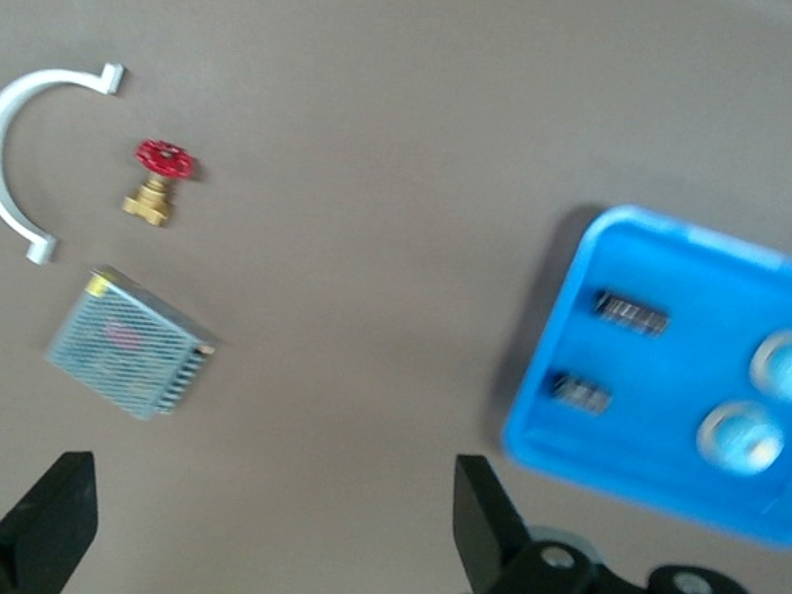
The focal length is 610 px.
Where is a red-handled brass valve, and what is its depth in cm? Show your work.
Position in the image: (167, 159)
Endpoints: (136, 216), (172, 144)
Apparent span = sqrt((172 - 136)**2 + (216 - 144)**2) = 80 px
True span ~ 7.5 cm
Distance from the camera = focal length * true span / apparent span = 610 * 7.5 / 80 = 57.2 cm
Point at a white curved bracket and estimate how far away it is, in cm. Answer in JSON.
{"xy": [10, 101], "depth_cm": 55.5}
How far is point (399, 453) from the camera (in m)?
0.621
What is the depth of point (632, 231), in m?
0.566
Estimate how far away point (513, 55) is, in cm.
55.5
